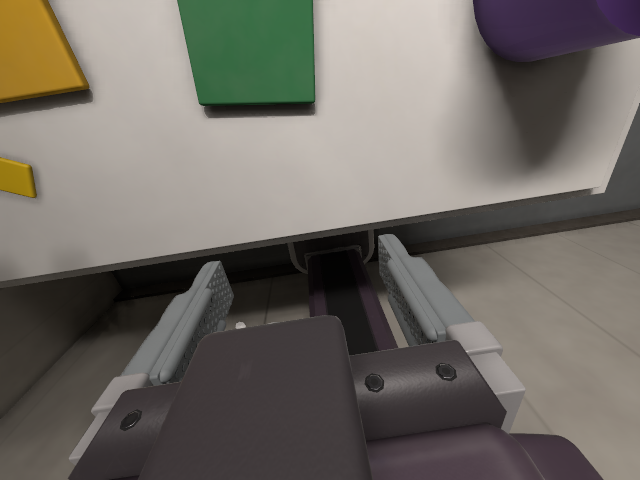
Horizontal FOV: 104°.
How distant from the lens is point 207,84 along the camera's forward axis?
12.22 inches

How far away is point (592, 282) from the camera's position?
104.4 cm

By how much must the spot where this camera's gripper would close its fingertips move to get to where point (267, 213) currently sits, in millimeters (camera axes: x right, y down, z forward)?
(-75, -60, 251)

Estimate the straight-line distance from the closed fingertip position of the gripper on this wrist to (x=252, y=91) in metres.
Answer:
0.27

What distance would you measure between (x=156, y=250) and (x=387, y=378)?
467 millimetres

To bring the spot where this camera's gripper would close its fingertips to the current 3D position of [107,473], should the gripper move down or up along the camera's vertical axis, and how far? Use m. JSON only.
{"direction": "down", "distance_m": 0.032}

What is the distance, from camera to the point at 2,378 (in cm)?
89.9

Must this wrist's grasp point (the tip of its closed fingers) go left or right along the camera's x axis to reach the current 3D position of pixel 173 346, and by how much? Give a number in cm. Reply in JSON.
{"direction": "left", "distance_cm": 4.5}

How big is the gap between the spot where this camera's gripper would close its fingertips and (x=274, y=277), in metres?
1.29

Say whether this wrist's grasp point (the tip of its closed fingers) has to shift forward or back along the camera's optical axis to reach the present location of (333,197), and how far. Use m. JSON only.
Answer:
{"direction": "forward", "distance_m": 0.246}

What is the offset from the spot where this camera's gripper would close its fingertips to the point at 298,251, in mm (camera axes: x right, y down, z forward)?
(-89, 37, 1007)

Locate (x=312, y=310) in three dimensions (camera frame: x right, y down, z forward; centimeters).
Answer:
(-2.6, 24.0, 85.6)

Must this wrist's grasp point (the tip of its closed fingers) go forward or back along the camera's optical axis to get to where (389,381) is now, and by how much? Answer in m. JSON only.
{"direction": "back", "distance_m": 0.095}

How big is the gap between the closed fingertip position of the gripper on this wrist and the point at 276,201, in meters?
0.26

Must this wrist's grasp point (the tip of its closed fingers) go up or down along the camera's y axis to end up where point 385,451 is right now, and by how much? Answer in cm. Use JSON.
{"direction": "down", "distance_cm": 2.5}

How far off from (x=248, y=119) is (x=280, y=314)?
0.94 m

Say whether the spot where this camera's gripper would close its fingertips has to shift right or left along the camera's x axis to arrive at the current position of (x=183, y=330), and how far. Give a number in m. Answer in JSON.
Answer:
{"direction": "left", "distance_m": 0.045}

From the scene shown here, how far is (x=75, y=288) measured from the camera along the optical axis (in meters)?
1.21

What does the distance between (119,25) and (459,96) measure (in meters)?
0.43

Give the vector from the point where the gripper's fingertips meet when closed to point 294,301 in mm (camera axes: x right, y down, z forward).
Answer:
(-112, 278, 1046)
